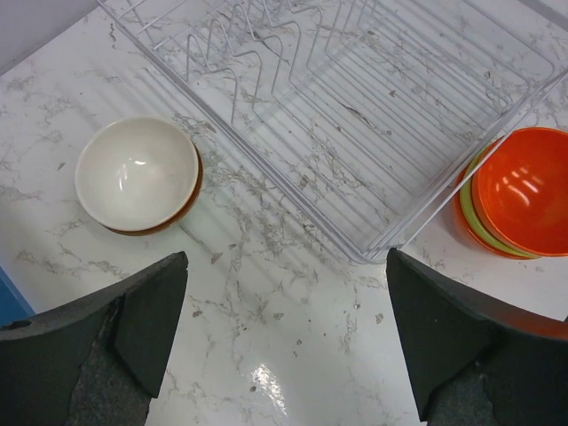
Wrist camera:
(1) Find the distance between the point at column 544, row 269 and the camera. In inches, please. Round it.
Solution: From the lens, the point at column 544, row 269 is about 15 inches away.
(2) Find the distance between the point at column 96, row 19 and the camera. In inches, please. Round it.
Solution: From the lens, the point at column 96, row 19 is about 19 inches away.
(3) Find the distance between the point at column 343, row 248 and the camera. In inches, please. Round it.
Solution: From the lens, the point at column 343, row 248 is about 15 inches away.
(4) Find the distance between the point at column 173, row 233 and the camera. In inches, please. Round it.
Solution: From the lens, the point at column 173, row 233 is about 15 inches away.
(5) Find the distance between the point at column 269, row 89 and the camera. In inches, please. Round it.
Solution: From the lens, the point at column 269, row 89 is about 18 inches away.
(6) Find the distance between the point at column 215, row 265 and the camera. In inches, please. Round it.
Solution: From the lens, the point at column 215, row 265 is about 15 inches away.
